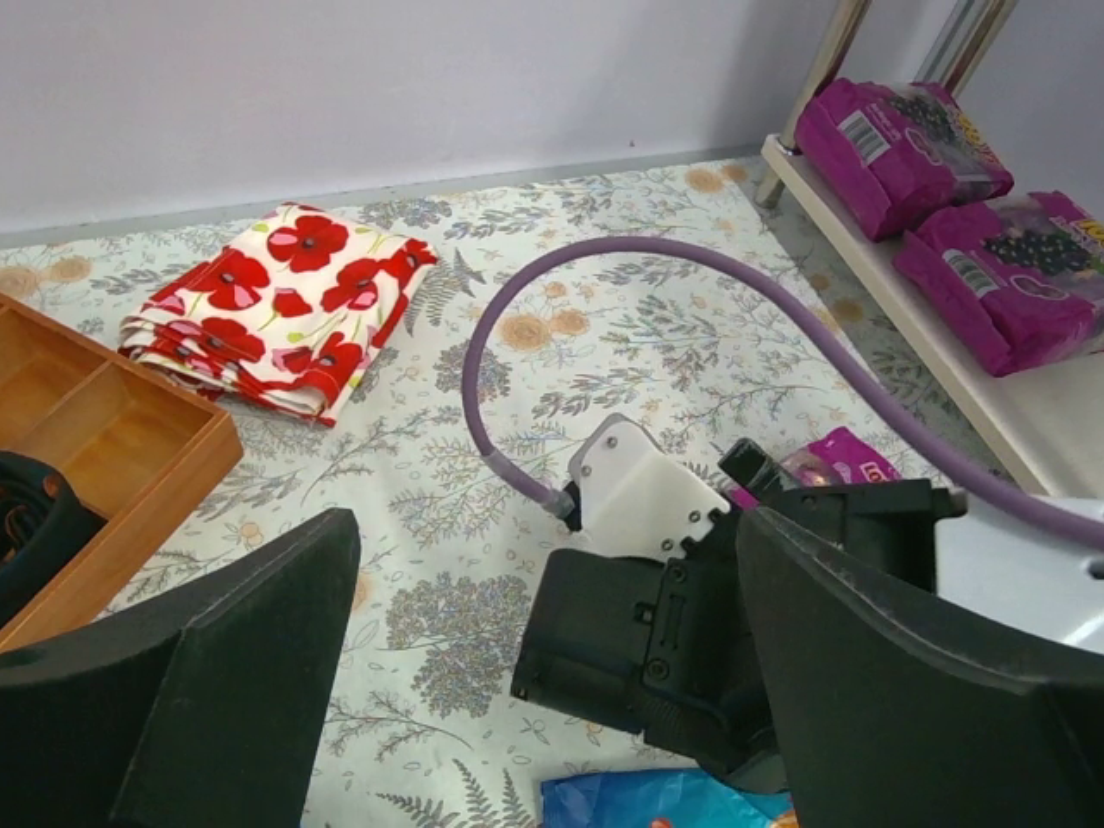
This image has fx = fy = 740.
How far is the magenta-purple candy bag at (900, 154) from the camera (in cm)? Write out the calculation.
True size: about 13.8 cm
Opposite edges: (843, 80), (941, 207)
Apparent size = sqrt((941 - 843)^2 + (207 - 80)^2) = 160 px
Depth = focal length * true size / apparent size = 740 * 13.8 / 160 = 63.8 cm
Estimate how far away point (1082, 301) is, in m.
0.525
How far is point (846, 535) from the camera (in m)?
0.220
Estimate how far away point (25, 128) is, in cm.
53.5
